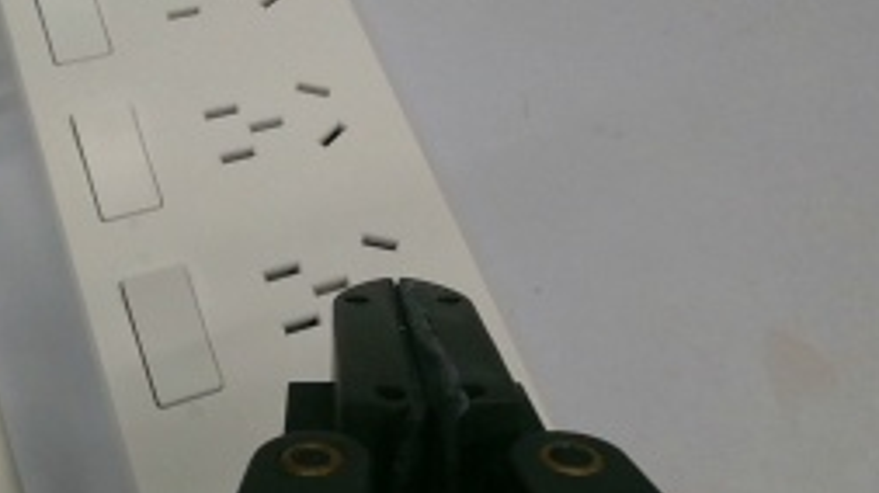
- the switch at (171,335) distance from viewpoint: 15 cm.
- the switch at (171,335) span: 3 cm.
